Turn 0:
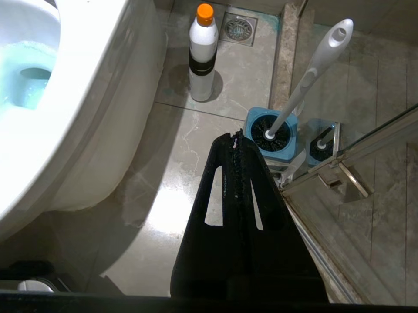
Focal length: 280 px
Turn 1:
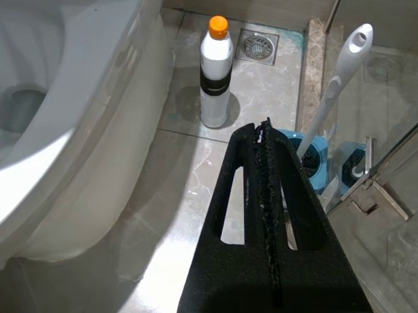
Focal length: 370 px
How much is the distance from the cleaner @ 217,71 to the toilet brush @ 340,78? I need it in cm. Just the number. 28.0
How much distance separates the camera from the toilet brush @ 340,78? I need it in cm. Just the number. 41.0
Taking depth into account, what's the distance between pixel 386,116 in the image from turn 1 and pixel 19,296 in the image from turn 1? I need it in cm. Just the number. 67.2
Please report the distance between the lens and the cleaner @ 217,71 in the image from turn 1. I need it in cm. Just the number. 64.8
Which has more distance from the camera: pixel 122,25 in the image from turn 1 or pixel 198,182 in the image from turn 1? pixel 198,182 in the image from turn 1
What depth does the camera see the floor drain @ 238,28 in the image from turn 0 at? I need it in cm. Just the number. 81.7
